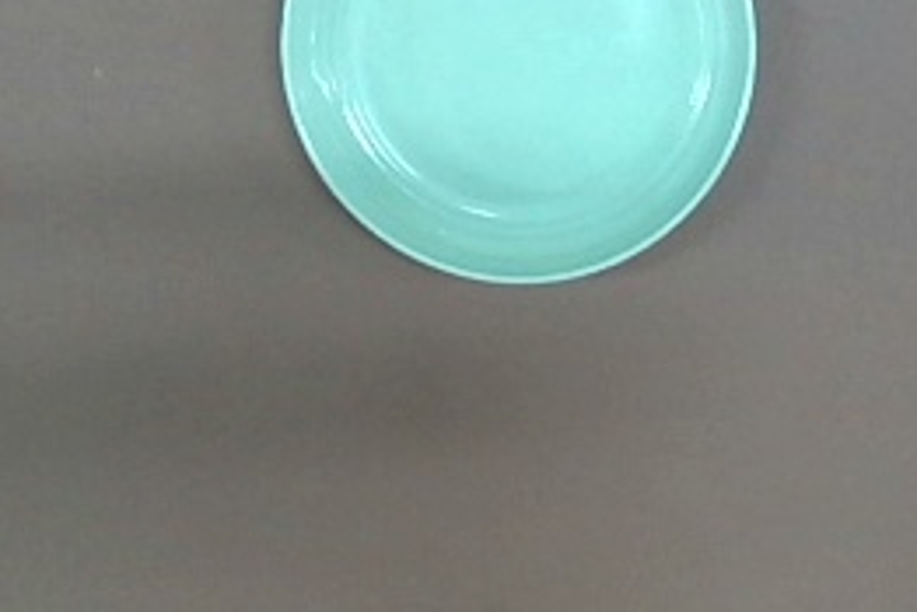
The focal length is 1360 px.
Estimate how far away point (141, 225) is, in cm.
60.8
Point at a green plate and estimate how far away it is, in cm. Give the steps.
Position in the image: (519, 19)
Edges: (285, 45), (754, 45)
Span in pixels = 754 - 285 = 469 px
Real span: about 19.6 cm
Distance = focal length * real span / span in pixels = 1360 * 19.6 / 469 = 56.8 cm
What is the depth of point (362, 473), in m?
0.624
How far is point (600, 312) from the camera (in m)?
0.607
